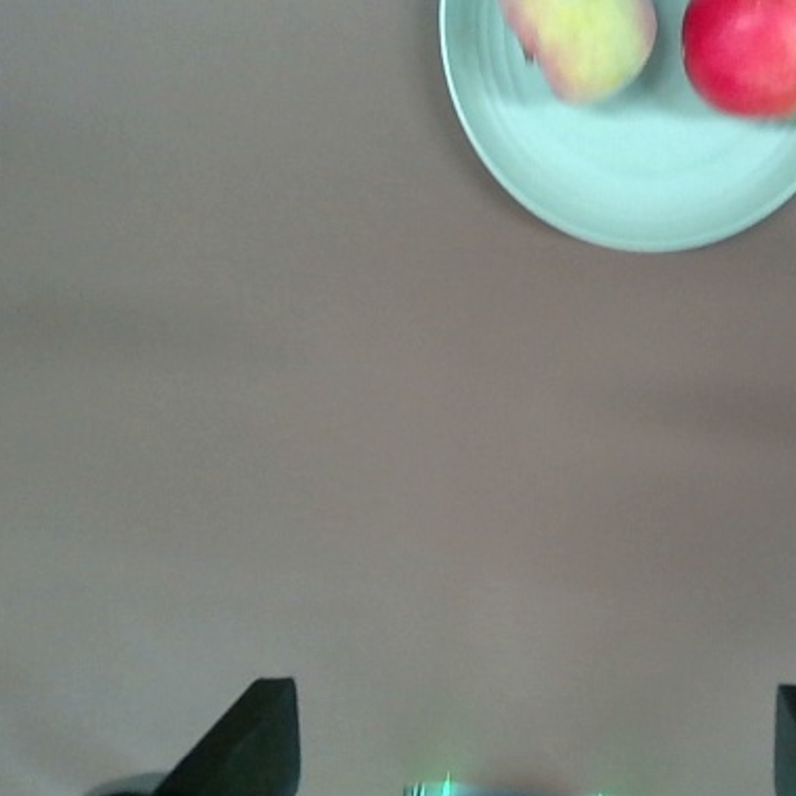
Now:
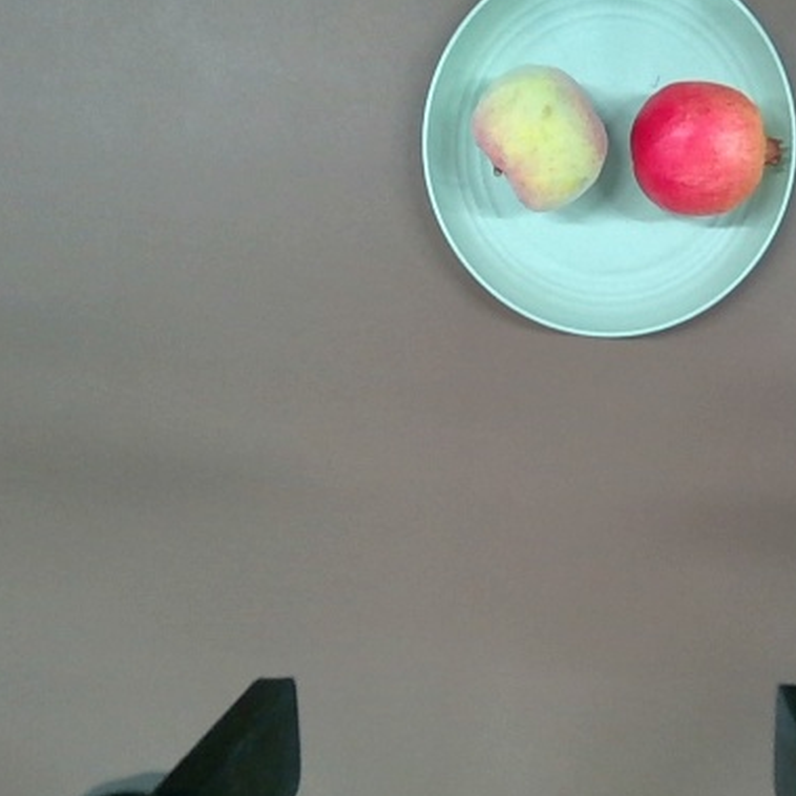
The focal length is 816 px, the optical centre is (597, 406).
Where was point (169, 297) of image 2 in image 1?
[142, 179]
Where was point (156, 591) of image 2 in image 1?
[143, 493]
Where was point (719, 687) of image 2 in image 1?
[724, 603]
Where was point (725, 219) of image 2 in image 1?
[779, 120]
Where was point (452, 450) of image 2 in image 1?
[462, 360]
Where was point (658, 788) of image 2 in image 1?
[656, 692]
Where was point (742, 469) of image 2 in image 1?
[769, 391]
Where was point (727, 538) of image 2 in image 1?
[747, 460]
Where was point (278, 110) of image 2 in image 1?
out of view
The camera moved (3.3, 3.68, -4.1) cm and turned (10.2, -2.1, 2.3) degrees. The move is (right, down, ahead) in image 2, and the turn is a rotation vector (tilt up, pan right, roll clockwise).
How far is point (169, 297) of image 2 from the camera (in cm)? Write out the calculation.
Match in image 1: (142, 179)
Lens distortion: small
With the camera's turn undone = (142, 179) rotated by (-10.2, 2.1, -2.3) degrees = (188, 349)
Parallax in y = 349 - 297 = 52 px
Pixels from centre = 349 - 406 = -57 px
Depth = (focal length · move down - pixels from centre · move ahead) / parallax = (816 · 3.68 - (-57) · (-4.1)) / 52 = (3002.88 - 233.7) / 52 = 2769.18 / 52 = 53.3 cm
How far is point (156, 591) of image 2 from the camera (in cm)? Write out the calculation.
Match in image 1: (143, 493)
Lens distortion: small
With the camera's turn undone = (143, 493) rotated by (-10.2, 2.1, -2.3) degrees = (172, 659)
Parallax in y = 659 - 591 = 68 px
Pixels from centre = 659 - 406 = 253 px
Depth = (focal length · move down - pixels from centre · move ahead) / parallax = (816 · 3.68 - 253 · (-4.1)) / 68 = (3002.88 - (-1037.3)) / 68 = 4040.18 / 68 = 59.4 cm
